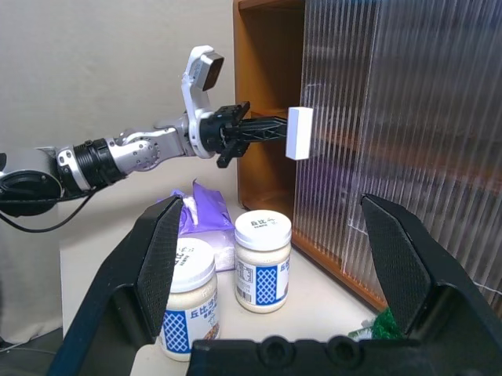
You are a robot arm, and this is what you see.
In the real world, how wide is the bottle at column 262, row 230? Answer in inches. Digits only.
2.0
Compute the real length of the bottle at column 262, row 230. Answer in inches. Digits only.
4.0
